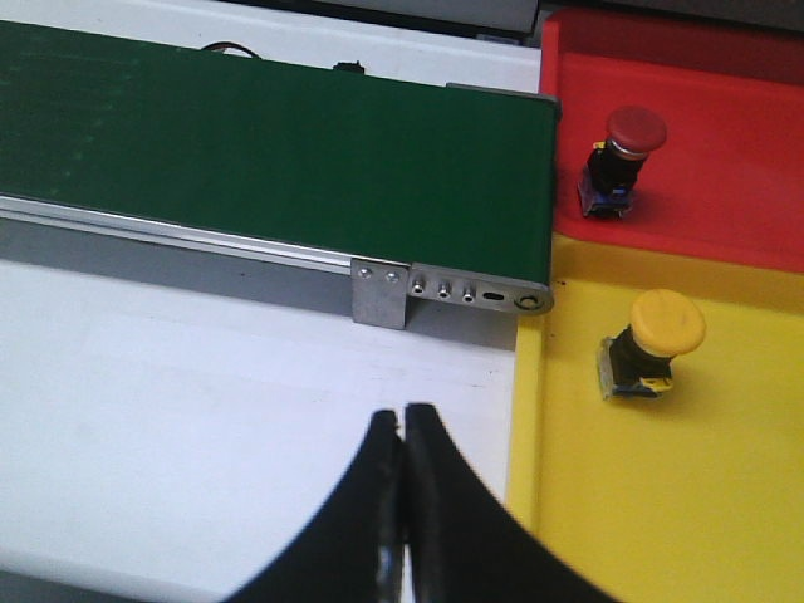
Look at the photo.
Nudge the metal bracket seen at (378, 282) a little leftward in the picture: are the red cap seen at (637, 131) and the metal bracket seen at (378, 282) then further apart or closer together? further apart
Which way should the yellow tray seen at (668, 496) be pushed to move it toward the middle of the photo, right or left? left
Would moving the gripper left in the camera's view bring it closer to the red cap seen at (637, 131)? no
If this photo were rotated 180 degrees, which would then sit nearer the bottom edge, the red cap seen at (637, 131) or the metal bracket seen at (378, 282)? the red cap
